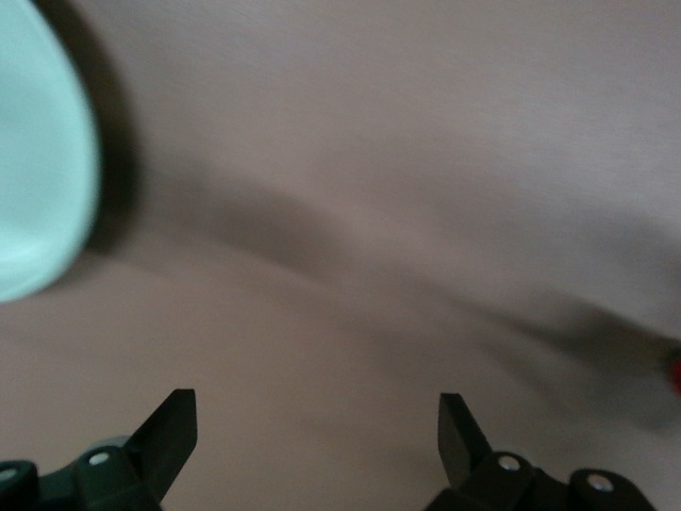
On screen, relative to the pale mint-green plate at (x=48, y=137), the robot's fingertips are lower.
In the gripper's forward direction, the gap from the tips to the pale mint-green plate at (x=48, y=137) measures 6.5 cm.
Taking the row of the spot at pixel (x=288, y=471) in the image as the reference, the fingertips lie above it.
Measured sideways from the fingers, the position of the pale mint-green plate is 14.8 cm to the left.
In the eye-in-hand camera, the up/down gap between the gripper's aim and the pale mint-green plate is 12.2 cm up.
